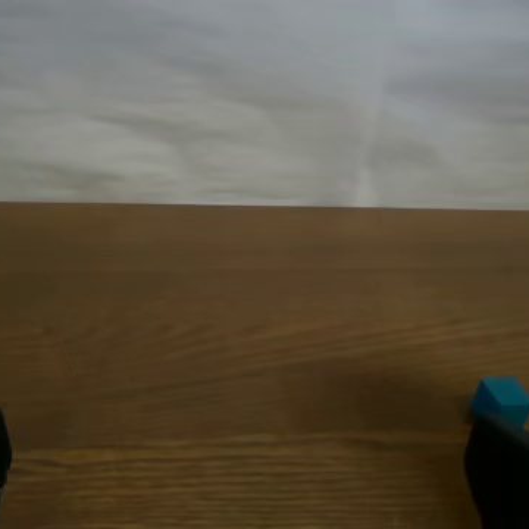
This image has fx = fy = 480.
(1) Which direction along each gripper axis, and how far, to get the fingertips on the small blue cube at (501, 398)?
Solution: 17.1 cm right, 15.1 cm down, 18.8 cm forward
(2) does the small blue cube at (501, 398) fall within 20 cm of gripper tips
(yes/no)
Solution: no
